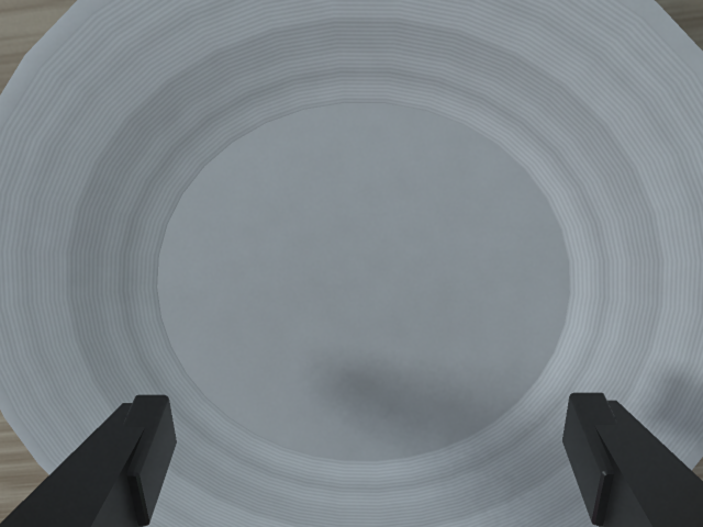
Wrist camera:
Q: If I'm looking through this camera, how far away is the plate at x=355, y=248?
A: Approx. 16.2 cm.
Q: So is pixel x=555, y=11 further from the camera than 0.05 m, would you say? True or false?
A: True.
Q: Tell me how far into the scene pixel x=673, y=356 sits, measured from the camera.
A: Approx. 16.1 cm.
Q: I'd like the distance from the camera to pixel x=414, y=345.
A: Approx. 17.4 cm.
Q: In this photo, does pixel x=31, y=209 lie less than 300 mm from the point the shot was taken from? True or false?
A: True.
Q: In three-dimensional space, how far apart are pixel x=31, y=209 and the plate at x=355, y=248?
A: Approx. 7.0 cm.
